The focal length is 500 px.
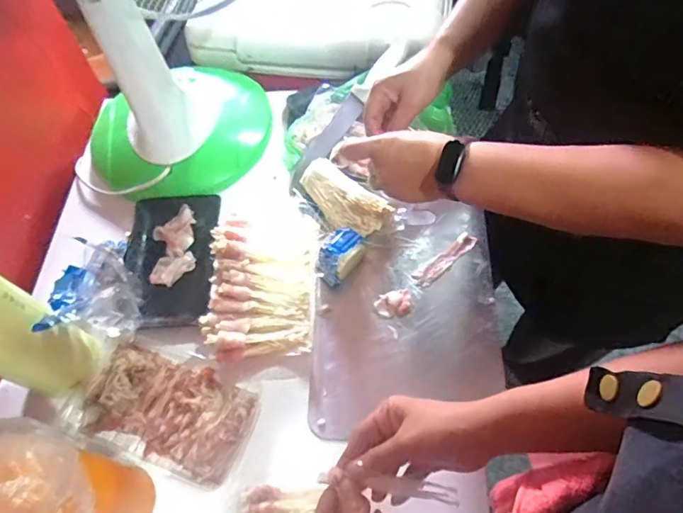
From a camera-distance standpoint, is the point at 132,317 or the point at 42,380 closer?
the point at 42,380

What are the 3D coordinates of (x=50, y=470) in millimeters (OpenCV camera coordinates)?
(-198, 146, 342)

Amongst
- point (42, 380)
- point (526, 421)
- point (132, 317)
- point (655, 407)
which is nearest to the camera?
point (655, 407)

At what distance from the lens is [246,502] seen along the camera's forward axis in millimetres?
537

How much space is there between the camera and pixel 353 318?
63.9 centimetres

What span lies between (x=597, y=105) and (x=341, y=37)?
0.646 meters

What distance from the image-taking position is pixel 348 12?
1049 millimetres

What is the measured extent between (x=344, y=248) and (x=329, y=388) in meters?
0.180

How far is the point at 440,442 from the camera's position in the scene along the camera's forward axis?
39.1 centimetres

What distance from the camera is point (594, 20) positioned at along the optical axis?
476 mm

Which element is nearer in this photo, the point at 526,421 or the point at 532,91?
the point at 526,421

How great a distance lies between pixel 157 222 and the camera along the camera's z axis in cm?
72.8

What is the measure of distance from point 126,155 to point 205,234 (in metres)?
0.198

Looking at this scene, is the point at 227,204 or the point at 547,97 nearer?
the point at 547,97

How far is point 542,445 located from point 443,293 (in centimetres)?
26.9

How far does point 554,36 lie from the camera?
1.707ft

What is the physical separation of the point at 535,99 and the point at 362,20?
53.7 cm

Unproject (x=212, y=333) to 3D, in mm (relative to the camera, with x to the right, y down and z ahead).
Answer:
(-153, 91, 596)

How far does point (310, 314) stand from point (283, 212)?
0.528ft

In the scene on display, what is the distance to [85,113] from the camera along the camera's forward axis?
873 mm

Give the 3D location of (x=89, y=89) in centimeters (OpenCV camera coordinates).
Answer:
(-44.5, -29.5, 88.7)

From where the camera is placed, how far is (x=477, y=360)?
613 mm

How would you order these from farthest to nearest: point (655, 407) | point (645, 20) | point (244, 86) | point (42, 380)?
point (244, 86), point (42, 380), point (645, 20), point (655, 407)
